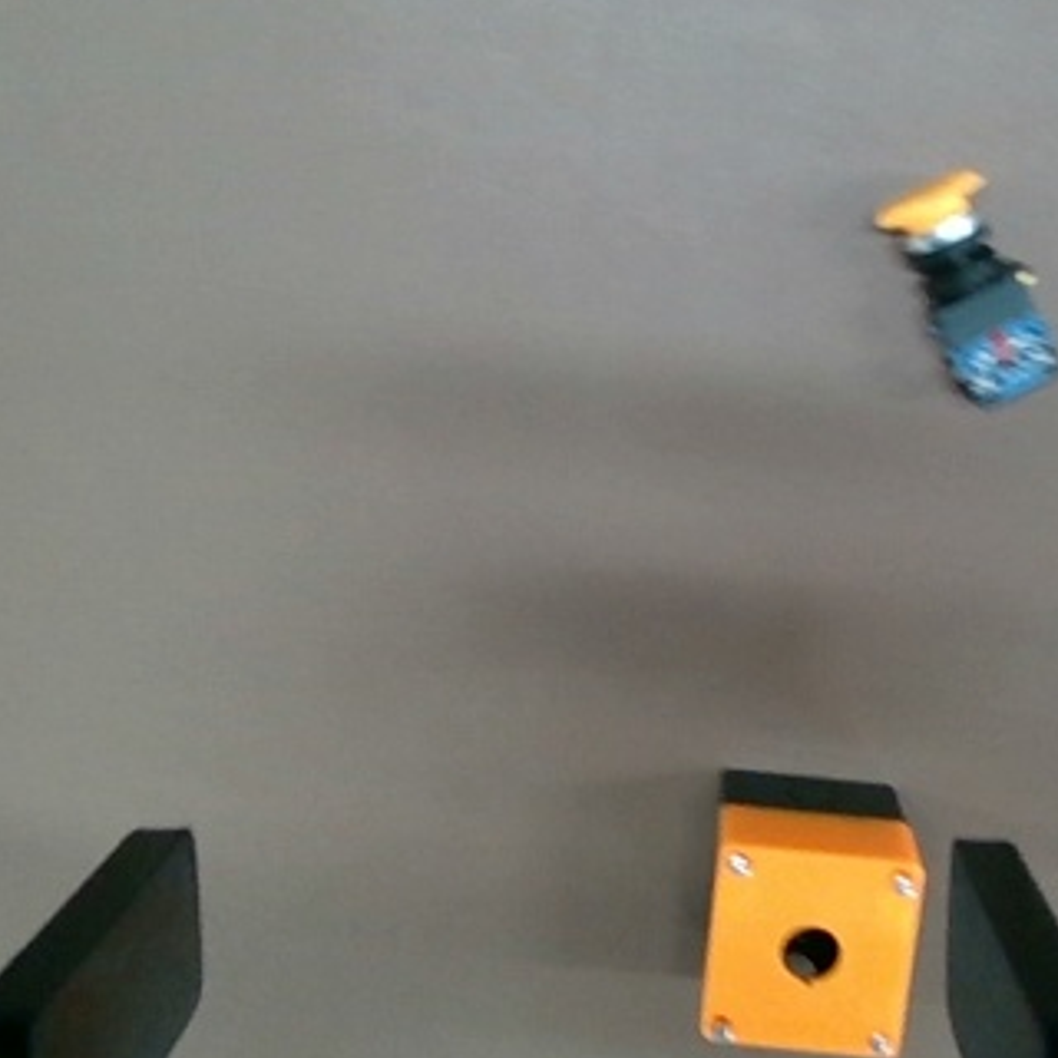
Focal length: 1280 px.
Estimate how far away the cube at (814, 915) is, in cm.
45.6
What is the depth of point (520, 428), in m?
0.490
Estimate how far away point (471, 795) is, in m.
0.516
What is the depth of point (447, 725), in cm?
51.1
